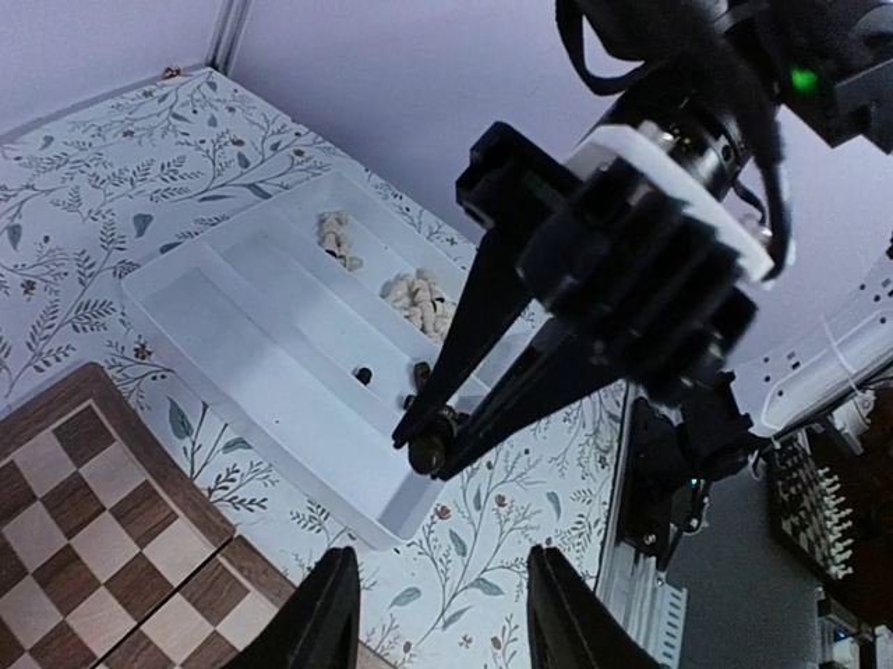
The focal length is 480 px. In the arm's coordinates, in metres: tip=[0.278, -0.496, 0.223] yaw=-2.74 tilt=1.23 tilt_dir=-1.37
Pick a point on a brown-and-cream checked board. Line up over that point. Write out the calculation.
Brown-and-cream checked board: pixel (126, 572)
Spot straight below the gripper: (271, 626)
Offset right in the image ≈ -0.088 m
Offset up in the image ≈ 0.008 m
Image right, in the arm's axes = (cos(yaw), sin(yaw)) = (cos(-2.74), sin(-2.74)) = (-0.920, -0.391)
Image up, in the arm's axes = (-sin(yaw), cos(yaw)) = (0.391, -0.920)
Move = offset right * image right + offset up * image up = -0.088 * (-0.920, -0.391) + 0.008 * (0.391, -0.920) = (0.084, 0.027) m
Target = tip + move = (0.278, -0.496) + (0.084, 0.027) = (0.362, -0.469) m
Length of the move = sqrt(0.084^2 + 0.027^2) = 0.088 m
Lined up before moving (within 0.02 m)? 0.088 >= 0.02, so no
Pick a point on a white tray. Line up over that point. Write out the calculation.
White tray: pixel (256, 317)
Spot straight below the gripper: (271, 626)
Offset right in the image ≈ -0.055 m
Offset up in the image ≈ 0.218 m
Image right, in the arm's axes = (cos(yaw), sin(yaw)) = (cos(-2.74), sin(-2.74)) = (-0.920, -0.391)
Image up, in the arm's axes = (-sin(yaw), cos(yaw)) = (0.391, -0.920)
Move = offset right * image right + offset up * image up = -0.055 * (-0.920, -0.391) + 0.218 * (0.391, -0.920) = (0.136, -0.179) m
Target = tip + move = (0.278, -0.496) + (0.136, -0.179) = (0.414, -0.675) m
Length of the move = sqrt(0.136^2 + (-0.179)^2) = 0.225 m
Lined up before moving (within 0.02 m)? 0.225 >= 0.02, so no
